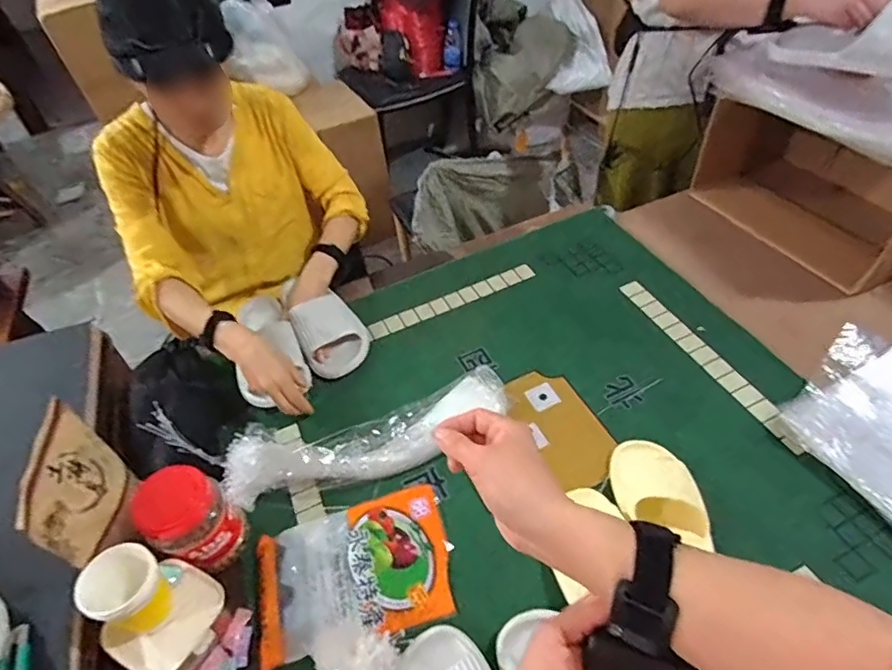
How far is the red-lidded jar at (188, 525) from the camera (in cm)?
67.3
